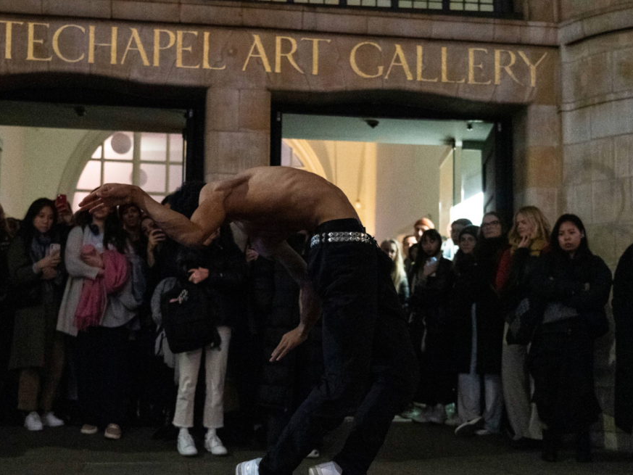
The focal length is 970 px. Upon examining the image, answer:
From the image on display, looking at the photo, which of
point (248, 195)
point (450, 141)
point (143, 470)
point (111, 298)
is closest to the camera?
point (248, 195)

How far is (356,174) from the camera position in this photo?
26.7 meters

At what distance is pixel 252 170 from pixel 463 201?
6.56 meters

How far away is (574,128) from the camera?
9.20 meters

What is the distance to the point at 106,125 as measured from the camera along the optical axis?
10.5 metres

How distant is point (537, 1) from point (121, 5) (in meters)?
3.97

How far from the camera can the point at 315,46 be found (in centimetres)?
907

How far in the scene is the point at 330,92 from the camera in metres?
9.09

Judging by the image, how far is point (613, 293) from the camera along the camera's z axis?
7.72m

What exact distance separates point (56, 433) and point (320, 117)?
400 cm

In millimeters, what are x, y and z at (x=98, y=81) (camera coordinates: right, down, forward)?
(-2012, -1442, 8921)

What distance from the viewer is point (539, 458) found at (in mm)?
7480

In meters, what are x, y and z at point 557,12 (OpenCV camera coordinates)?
(2.31, -2.16, 9.40)

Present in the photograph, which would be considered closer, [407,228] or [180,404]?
[180,404]

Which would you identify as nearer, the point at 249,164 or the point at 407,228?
the point at 249,164

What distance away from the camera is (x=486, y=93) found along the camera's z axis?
366 inches

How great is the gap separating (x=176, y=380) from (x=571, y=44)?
4875 mm

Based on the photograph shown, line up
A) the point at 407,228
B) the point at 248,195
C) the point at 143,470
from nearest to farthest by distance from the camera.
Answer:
the point at 248,195, the point at 143,470, the point at 407,228

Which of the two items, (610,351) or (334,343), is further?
(610,351)

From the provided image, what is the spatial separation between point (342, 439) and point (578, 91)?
3952mm

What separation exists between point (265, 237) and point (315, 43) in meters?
4.39

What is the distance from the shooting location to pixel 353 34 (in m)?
9.13

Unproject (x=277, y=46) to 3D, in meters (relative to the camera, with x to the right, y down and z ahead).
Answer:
(-0.36, -1.78, 9.00)
